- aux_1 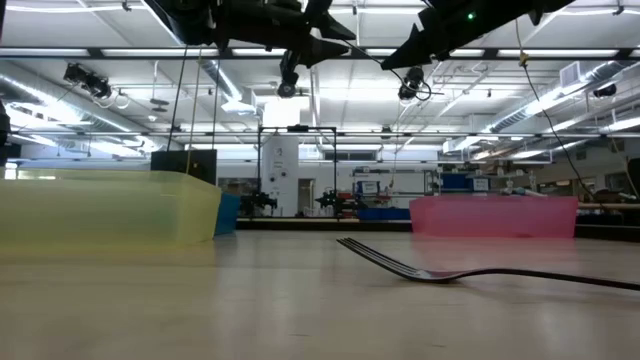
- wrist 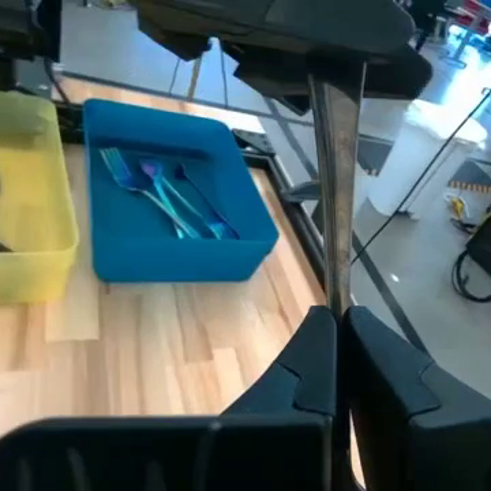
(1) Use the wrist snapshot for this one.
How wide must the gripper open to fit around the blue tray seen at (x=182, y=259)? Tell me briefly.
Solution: Probably around 7.7 inches.
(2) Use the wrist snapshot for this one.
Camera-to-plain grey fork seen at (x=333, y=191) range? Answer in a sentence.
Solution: The plain grey fork seen at (x=333, y=191) sits about 4.2 inches away.
